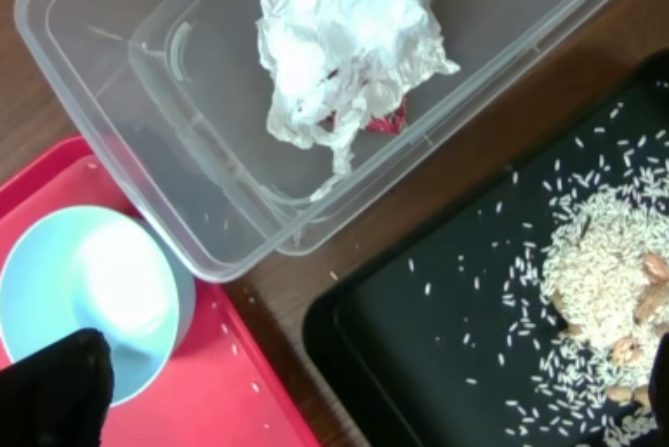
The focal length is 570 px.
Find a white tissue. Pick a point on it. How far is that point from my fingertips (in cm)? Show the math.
Where the fingertips would meet: at (379, 358), depth ≈ 9.5 cm
White tissue: at (348, 25), depth ≈ 31.2 cm
Ahead = object depth − fingertip depth = 31.2 − 9.5 = 21.7 cm
Right of the fingertips ≈ -1.8 cm
Down from the fingertips ≈ -10.4 cm
Distance = √(ahead² + right² + down²) = √(21.7² + (-1.8)² + (-10.4)²) = 24.1 cm
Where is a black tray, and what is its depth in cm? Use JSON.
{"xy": [391, 355], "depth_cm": 35.0}
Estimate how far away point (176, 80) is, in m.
0.375
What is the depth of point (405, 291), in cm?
34.9
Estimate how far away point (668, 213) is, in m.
0.327
